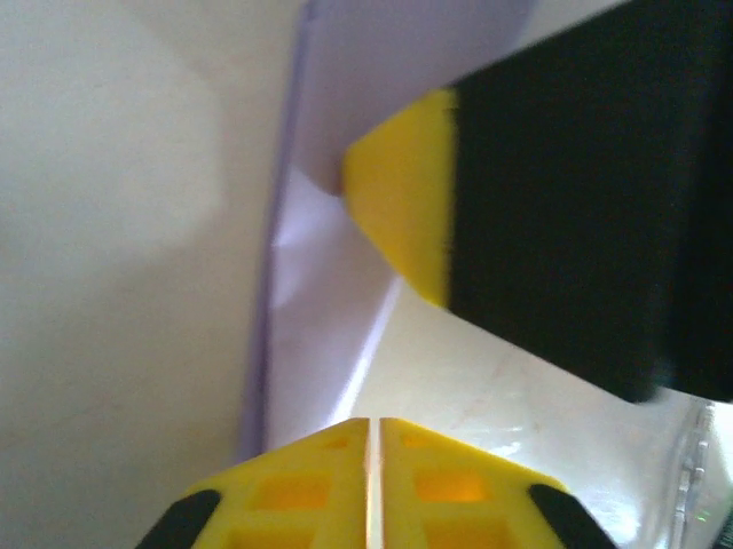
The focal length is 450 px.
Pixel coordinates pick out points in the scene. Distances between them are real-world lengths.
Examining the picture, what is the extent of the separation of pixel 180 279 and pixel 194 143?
0.026 metres

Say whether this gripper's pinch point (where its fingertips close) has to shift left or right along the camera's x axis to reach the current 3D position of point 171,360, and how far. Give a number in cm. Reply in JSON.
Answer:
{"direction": "left", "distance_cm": 3.9}

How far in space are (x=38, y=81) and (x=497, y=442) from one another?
15.2 centimetres

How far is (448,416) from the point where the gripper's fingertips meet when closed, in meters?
0.047

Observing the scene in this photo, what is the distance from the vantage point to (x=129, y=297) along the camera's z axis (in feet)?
0.264

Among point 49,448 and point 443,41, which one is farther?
point 443,41

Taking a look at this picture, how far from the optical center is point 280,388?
3.94 inches

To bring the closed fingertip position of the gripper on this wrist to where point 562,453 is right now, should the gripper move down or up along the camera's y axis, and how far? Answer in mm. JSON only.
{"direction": "down", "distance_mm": 36}

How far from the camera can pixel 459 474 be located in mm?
70

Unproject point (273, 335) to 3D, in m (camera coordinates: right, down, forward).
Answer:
(-0.020, 0.013, 0.098)

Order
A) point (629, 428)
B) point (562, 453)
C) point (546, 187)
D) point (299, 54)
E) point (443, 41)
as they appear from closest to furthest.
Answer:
point (546, 187) → point (299, 54) → point (443, 41) → point (562, 453) → point (629, 428)

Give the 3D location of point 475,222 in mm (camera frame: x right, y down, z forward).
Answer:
(17, -8, 70)

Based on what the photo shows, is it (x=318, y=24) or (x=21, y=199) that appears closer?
(x=21, y=199)

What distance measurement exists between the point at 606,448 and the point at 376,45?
19.2cm

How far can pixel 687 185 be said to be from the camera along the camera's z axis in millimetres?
52

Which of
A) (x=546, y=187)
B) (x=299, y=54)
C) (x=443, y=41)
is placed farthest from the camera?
(x=443, y=41)

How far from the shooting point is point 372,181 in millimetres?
90

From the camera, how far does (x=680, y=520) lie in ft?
0.854

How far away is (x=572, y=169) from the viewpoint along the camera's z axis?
60mm

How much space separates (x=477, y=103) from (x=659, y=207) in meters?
0.029

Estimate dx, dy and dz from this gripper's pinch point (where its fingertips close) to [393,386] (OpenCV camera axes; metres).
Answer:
(0.005, -0.005, 0.026)

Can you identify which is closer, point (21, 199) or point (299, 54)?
point (21, 199)

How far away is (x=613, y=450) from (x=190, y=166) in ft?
0.697

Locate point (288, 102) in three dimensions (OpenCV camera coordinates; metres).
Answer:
(-0.017, -0.036, 0.095)

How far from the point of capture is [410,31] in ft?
0.367

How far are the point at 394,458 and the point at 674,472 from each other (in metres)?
0.257

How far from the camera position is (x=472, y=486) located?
6.9 cm
